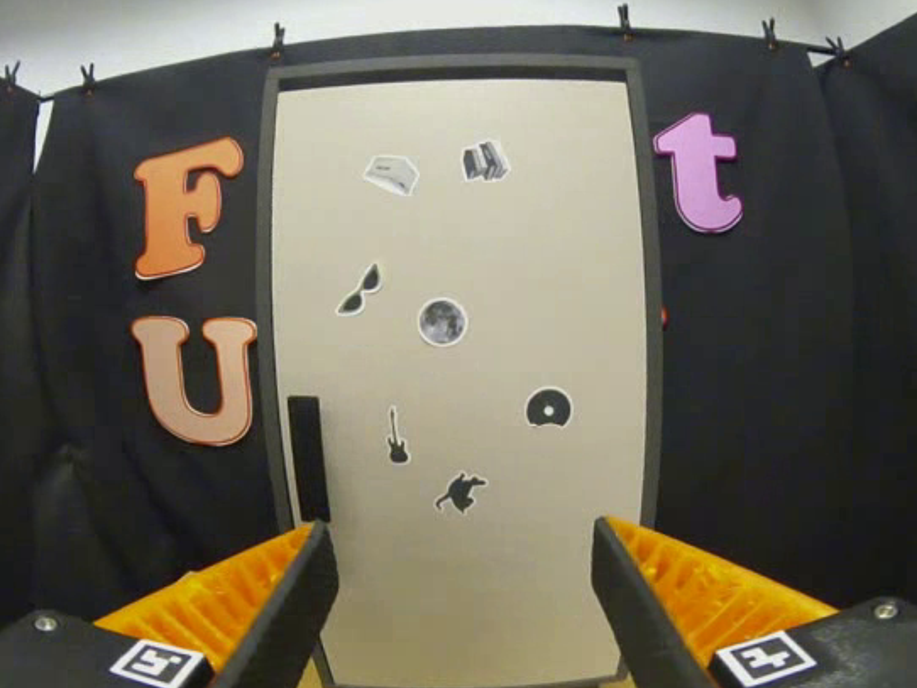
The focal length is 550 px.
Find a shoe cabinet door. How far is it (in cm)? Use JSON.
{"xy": [464, 379], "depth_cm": 47.8}
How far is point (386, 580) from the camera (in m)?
0.48
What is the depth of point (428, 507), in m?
0.48
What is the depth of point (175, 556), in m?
1.00
